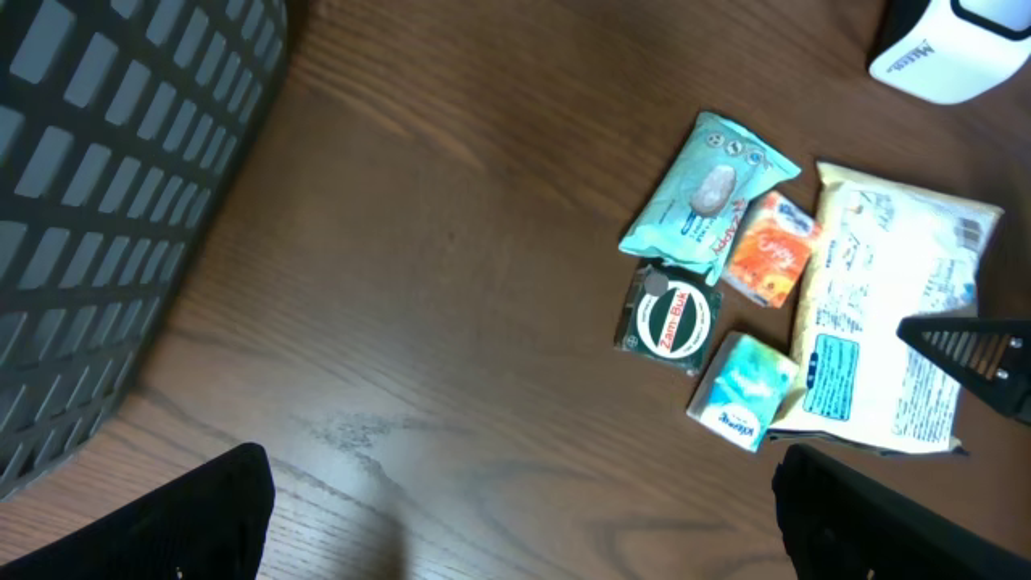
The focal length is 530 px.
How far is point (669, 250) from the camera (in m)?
0.379
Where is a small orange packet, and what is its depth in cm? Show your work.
Location: (778, 236)
Opposite edges: (747, 296), (794, 204)
Apparent size = √((794 − 747)² + (296 − 204)²) = 103 px
Actual size ≈ 7.7 cm
Depth = focal length × actual size / apparent size = 530 × 7.7 / 103 = 39.6 cm
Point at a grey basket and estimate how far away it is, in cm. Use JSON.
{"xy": [140, 81], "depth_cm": 20.9}
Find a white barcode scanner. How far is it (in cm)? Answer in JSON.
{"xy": [954, 45], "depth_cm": 37.8}
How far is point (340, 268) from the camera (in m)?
0.375
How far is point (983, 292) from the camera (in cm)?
44.0
